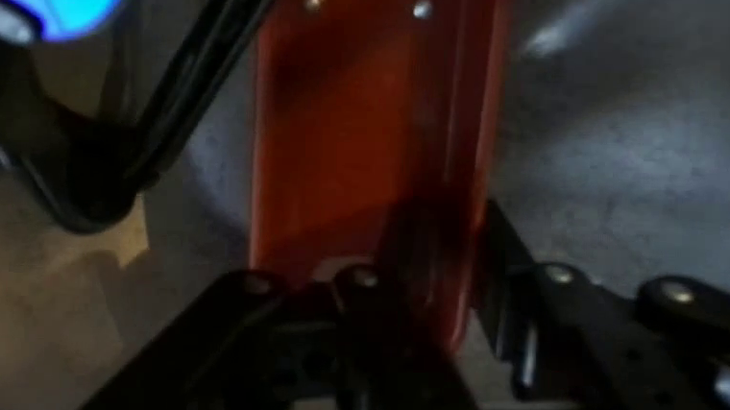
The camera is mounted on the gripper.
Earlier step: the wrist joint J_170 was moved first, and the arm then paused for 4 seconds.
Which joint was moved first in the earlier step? Joint J_170
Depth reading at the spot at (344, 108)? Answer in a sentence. The spot at (344, 108) is at a depth of 160 millimetres.
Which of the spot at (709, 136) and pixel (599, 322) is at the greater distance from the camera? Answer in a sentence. For the spot at (709, 136) versus pixel (599, 322), the deeper object is the spot at (709, 136).
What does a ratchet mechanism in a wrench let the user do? It lets the user turn a fastener in one direction while swinging the handle back freely, without lifting the tool off.
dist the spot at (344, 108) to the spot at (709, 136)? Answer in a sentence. The segment joining the spot at (344, 108) and the spot at (709, 136) has a length of 85 millimetres.
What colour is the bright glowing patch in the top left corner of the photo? The glowing patch is blue.
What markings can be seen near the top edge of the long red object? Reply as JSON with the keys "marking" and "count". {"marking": "small shiny round spots", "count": 2}
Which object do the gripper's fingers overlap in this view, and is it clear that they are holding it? The fingers overlap the lower end of a long red object, but it isn't clear whether they are holding it.
